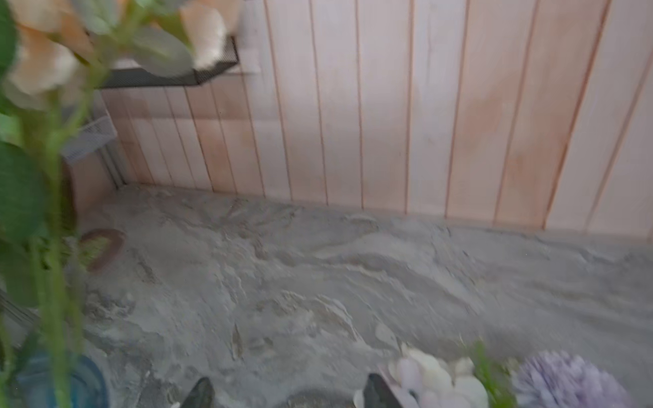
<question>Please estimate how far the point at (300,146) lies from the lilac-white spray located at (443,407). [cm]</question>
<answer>47.5cm</answer>
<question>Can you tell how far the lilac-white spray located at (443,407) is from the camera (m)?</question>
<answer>0.223m</answer>
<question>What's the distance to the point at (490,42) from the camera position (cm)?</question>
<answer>46.1cm</answer>
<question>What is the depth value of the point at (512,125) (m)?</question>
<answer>0.503m</answer>
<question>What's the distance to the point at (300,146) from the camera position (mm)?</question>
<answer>624mm</answer>
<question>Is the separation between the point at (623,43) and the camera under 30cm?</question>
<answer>no</answer>
